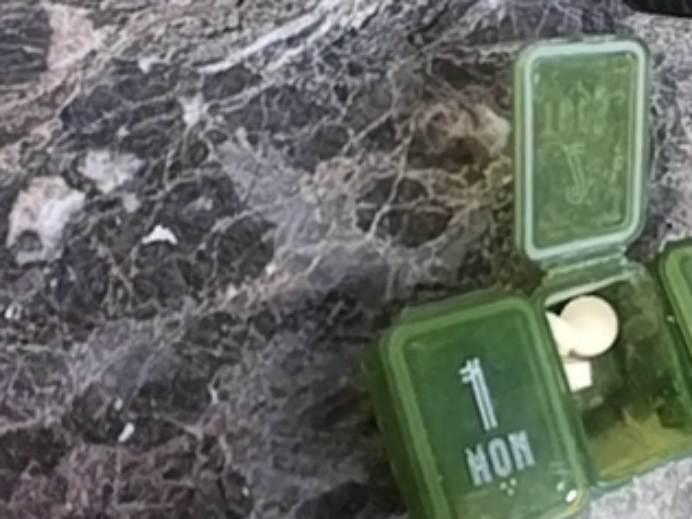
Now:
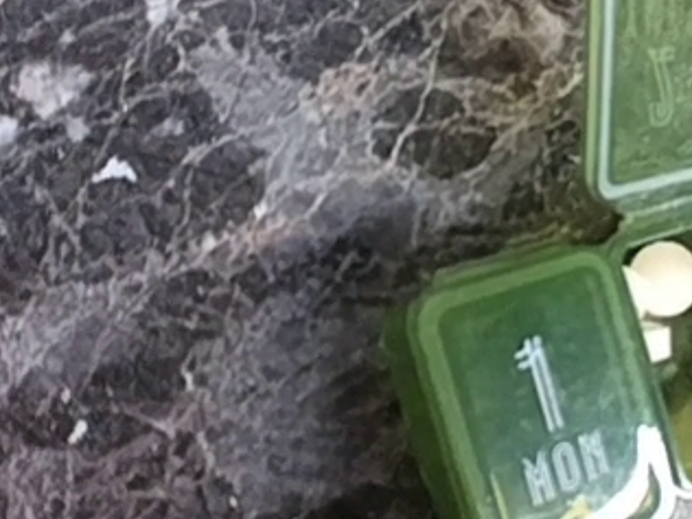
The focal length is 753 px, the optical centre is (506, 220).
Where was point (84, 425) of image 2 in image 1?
[131, 428]
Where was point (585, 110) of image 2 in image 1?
[515, 192]
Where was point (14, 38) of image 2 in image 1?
[81, 130]
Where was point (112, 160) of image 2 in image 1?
[158, 227]
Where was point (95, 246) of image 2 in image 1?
[144, 292]
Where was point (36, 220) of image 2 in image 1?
[98, 270]
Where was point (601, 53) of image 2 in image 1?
[523, 149]
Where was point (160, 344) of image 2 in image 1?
[193, 367]
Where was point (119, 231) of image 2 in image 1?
[162, 280]
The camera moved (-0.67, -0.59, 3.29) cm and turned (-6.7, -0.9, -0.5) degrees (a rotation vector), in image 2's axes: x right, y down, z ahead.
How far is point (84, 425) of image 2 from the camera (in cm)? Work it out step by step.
Match in image 1: (131, 428)
Lens distortion: too large to triangulate
Estimated depth ≈ 8.6 cm
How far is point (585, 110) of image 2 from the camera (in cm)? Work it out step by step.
Match in image 1: (515, 192)
Lens distortion: small
Corrected for the turn = (515, 192) rotated by (6.7, 0.9, 0.5) degrees = (528, 103)
Disparity in x = 528 − 585 = -57 px
Pixels from centre = 528 − 506 = 22 px
Depth = (focal length × move right − pixels from centre × move ahead) ÷ disparity = (753 × (-0.67) − 22 × 3.29) ÷ (-57) = (-504.51 − 72.38) ÷ (-57) = -576.89 ÷ (-57) = 10.1 cm
